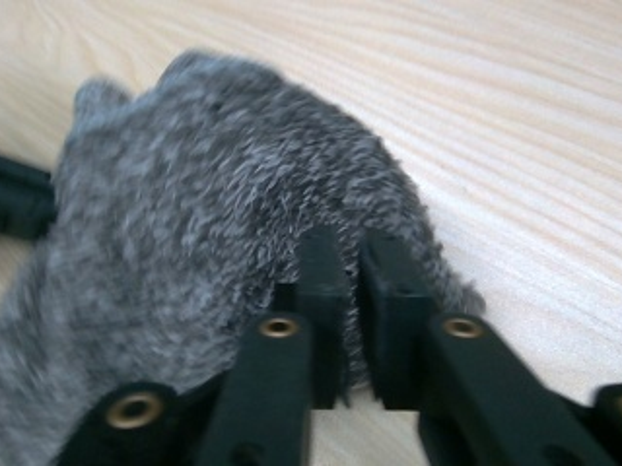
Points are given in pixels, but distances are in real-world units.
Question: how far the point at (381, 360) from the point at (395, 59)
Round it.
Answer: approx. 7 inches

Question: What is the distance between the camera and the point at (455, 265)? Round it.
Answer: approx. 6 inches

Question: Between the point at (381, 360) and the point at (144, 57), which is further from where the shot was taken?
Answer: the point at (144, 57)

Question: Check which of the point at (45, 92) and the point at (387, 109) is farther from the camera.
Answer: the point at (45, 92)

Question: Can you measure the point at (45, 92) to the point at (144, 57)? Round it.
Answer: approx. 2 inches

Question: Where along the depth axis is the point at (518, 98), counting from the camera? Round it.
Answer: approx. 7 inches

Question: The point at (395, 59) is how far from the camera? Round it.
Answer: approx. 8 inches

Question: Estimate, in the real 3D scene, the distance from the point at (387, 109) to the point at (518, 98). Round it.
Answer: approx. 2 inches

